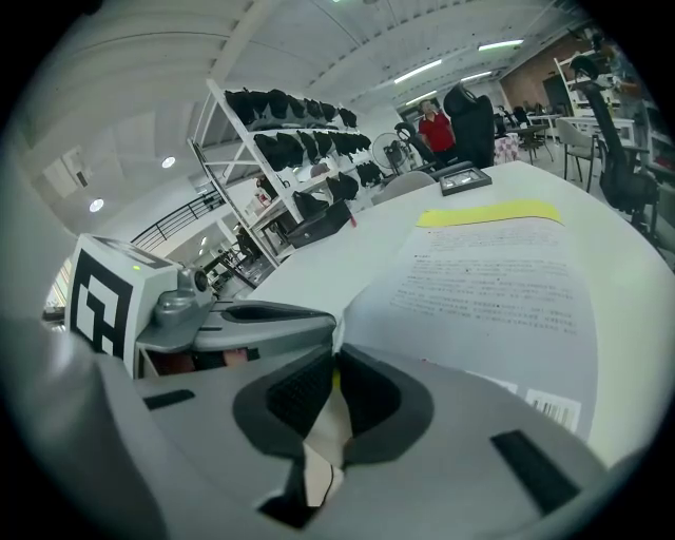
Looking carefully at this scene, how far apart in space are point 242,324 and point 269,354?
1.08 inches

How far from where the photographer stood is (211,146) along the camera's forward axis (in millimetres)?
933

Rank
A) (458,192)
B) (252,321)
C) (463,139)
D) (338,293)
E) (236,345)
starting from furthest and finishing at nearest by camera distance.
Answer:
(463,139) > (458,192) > (338,293) > (252,321) > (236,345)

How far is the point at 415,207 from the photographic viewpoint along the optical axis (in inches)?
13.08

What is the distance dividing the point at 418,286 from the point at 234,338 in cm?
14.8

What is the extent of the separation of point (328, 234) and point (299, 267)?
0.532 feet

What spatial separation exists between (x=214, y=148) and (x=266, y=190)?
0.694 metres

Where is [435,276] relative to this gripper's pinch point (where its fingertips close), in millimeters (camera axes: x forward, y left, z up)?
(26, -98, 43)

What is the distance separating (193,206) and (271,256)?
5.751m

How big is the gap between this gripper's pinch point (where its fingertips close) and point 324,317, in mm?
20

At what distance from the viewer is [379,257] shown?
0.796 feet

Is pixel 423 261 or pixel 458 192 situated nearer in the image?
pixel 423 261

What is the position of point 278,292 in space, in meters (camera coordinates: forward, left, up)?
(0.360, 0.135, -0.062)

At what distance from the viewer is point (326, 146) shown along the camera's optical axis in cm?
110.1

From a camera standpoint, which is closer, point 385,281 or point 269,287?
point 385,281

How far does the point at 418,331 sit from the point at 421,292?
0.126 ft

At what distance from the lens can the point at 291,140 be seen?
797 millimetres

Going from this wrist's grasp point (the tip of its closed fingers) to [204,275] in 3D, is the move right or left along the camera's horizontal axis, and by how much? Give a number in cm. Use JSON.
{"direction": "left", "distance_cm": 10.5}

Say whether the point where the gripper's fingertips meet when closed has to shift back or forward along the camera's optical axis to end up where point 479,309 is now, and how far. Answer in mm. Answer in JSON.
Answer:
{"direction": "back", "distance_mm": 20}

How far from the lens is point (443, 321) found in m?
0.098

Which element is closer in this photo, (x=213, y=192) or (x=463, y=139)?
(x=463, y=139)

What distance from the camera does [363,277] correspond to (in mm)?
222

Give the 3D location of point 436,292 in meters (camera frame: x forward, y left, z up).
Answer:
(0.120, -0.084, -0.022)

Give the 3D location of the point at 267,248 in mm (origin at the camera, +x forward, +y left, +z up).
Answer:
(1264, 576, 150)

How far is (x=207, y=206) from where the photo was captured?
465.3 cm

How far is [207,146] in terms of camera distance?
2.943 ft

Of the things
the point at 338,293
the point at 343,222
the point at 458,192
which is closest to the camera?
the point at 338,293
